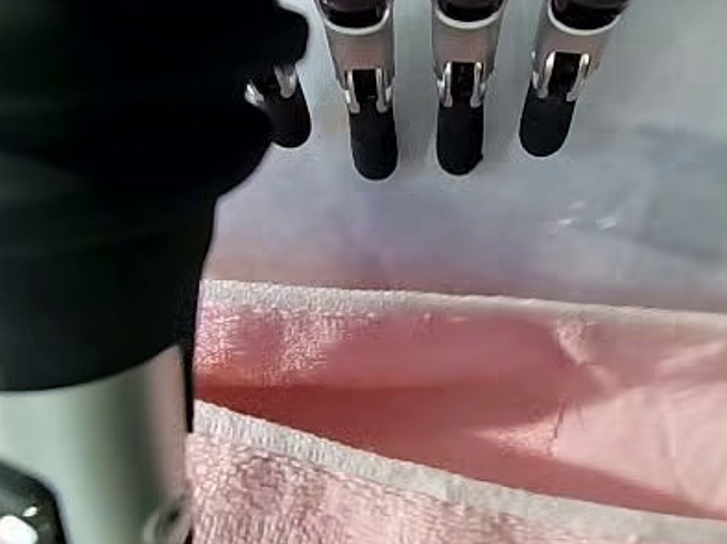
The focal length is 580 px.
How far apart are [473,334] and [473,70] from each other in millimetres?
95

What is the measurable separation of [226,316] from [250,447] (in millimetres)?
46

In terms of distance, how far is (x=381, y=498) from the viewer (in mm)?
201

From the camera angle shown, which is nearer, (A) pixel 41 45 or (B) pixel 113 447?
(A) pixel 41 45

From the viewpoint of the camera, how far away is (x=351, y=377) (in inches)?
8.56

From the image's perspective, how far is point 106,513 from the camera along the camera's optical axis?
7.4 centimetres

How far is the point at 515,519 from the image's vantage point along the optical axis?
20.1cm

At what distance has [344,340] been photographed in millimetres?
212

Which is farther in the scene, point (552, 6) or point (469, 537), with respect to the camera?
point (469, 537)

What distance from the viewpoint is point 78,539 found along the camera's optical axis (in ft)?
0.251

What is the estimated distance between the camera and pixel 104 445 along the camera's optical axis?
69 mm

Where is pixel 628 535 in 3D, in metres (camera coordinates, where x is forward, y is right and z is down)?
(0.196, 0.093, 0.093)

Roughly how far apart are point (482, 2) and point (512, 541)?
0.573ft

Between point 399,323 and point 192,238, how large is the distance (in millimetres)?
152

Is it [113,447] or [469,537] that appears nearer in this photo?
[113,447]

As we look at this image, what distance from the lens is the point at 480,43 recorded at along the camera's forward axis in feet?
0.484

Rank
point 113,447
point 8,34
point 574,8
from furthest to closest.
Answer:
point 574,8 > point 113,447 > point 8,34

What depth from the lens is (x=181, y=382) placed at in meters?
0.077

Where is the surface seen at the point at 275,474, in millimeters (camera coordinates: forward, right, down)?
(201, -30, 70)

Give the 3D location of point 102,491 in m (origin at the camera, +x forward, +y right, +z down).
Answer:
(0.072, -0.031, 0.027)

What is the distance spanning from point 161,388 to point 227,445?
140mm

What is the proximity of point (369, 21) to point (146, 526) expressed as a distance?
4.54 inches

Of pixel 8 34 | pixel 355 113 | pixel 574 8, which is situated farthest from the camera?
pixel 355 113
